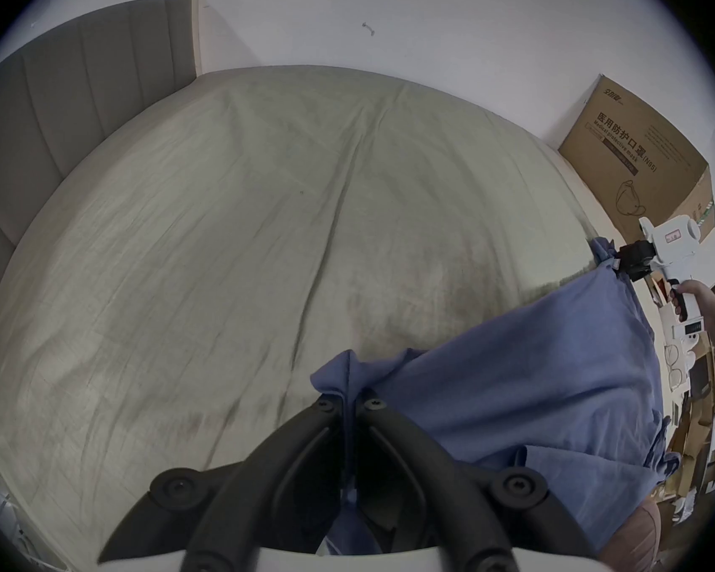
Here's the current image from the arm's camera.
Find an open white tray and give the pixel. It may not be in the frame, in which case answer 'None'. None
I want to know how far the spot at pixel (307, 123) is from the blue shirt near (511, 384). It may not be in the frame, in which case answer 'None'. 14.8 inches
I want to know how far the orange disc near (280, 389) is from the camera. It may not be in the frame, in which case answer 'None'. None
